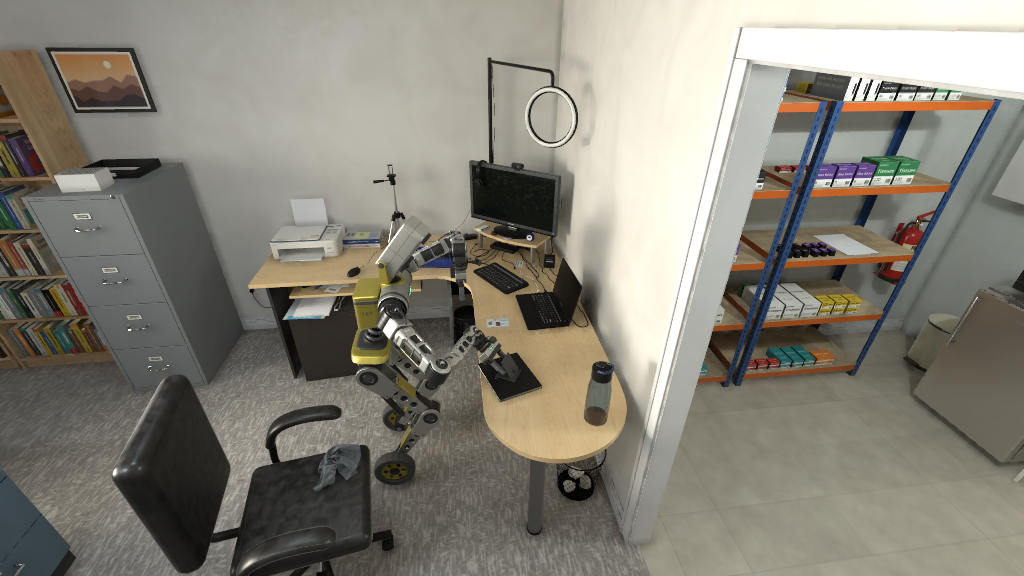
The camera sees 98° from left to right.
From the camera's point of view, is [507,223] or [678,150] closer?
[678,150]

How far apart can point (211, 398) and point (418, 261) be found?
1854mm

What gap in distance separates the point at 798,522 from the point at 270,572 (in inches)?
92.63

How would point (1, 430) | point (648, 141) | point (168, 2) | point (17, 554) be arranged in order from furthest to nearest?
point (1, 430)
point (168, 2)
point (17, 554)
point (648, 141)

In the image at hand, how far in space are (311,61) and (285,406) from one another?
6.962ft

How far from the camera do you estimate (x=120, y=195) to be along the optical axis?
229.9cm

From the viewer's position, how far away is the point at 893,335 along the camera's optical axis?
3534mm

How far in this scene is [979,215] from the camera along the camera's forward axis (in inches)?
118.49

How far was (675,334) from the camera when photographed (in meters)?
1.485

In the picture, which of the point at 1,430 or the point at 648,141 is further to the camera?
the point at 1,430

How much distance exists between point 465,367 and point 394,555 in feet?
4.311

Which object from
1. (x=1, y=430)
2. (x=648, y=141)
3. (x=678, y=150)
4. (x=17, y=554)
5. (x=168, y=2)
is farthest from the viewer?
(x=1, y=430)

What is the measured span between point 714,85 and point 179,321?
10.079 feet

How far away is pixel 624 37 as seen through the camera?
1.792m

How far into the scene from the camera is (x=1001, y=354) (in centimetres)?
242.3

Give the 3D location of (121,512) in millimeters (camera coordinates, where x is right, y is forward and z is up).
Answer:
(-1934, 2202, -1112)

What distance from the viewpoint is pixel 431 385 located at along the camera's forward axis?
2389mm

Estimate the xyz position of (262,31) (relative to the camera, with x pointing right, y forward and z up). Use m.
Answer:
(-1.429, 2.547, 1.469)

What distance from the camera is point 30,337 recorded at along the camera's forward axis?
3004 mm

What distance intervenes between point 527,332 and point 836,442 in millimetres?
1987

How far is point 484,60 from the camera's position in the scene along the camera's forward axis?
2770 millimetres

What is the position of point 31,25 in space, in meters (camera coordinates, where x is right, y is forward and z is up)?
(-2.593, 2.400, 1.417)

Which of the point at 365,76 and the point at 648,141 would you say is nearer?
the point at 648,141
